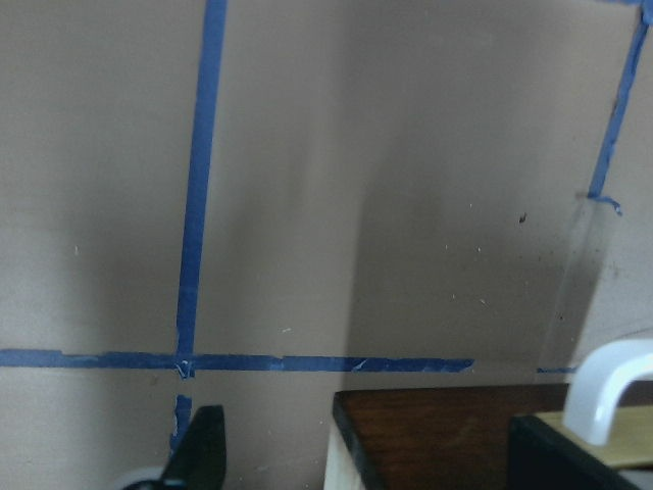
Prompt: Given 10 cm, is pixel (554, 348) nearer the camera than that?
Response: no

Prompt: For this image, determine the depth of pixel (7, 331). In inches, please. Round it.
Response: 9 in

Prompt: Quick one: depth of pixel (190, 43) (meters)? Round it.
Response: 0.23 m

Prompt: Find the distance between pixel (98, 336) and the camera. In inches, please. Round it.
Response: 10 in

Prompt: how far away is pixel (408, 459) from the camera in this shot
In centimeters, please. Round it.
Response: 21 cm

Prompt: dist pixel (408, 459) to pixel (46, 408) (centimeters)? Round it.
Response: 19 cm

